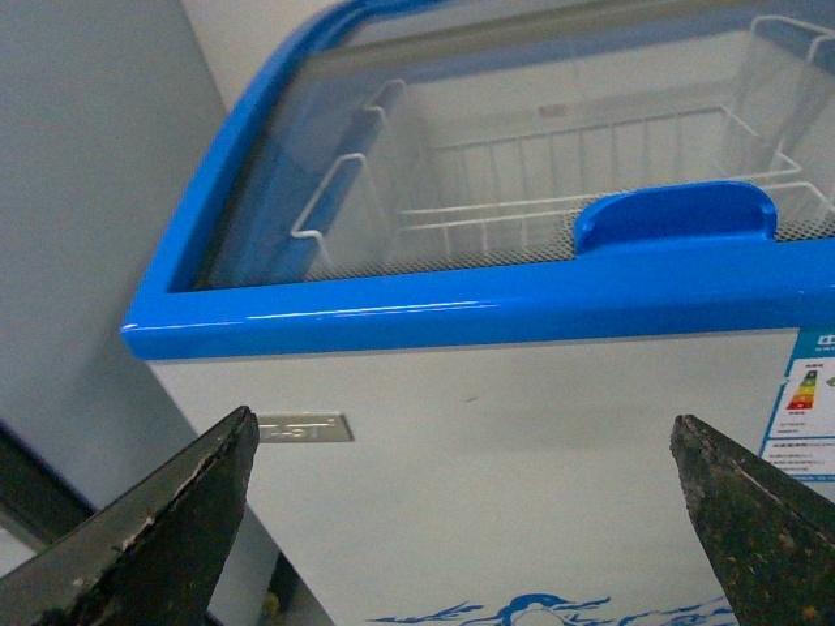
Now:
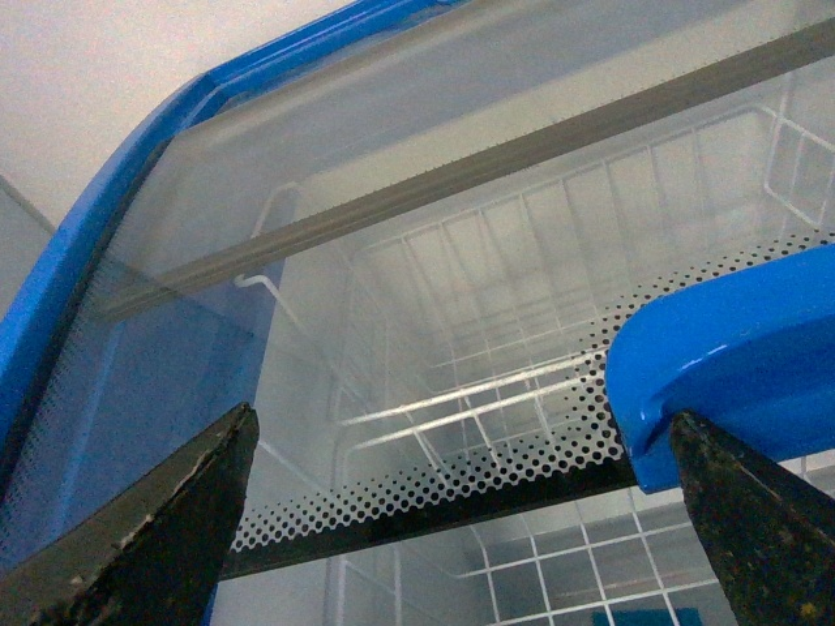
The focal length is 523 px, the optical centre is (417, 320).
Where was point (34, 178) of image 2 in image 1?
[212, 56]
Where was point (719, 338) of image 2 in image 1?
moved
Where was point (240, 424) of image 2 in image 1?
on the gripper
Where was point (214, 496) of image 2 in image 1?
on the gripper
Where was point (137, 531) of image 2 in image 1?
on the gripper
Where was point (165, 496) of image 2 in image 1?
on the gripper
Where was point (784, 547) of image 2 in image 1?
on the gripper
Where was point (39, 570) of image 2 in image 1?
on the gripper
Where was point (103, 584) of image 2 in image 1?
on the gripper
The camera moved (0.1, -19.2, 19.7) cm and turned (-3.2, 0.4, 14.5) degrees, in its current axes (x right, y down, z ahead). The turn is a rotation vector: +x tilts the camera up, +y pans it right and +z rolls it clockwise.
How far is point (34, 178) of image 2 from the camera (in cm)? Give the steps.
Same point in image 1: (212, 56)
Lens distortion: small
Without the rotation = (212, 56) rotated by (3.2, -0.4, -14.5) degrees = (137, 81)
Shift in x = 137 - 34 = 103 px
Pixels from centre = 137 - 417 = -280 px
Depth = (focal length * move right - pixels from centre * move ahead) / shift = (523 * 0.1 - (-280) * 19.7) / 103 = (52.3 - (-5516)) / 103 = 5568.3 / 103 = 54.1 cm
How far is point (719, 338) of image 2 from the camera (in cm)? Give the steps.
Same point in image 1: it moved, so can't triangulate
Depth by eye ≈ 9.0 cm
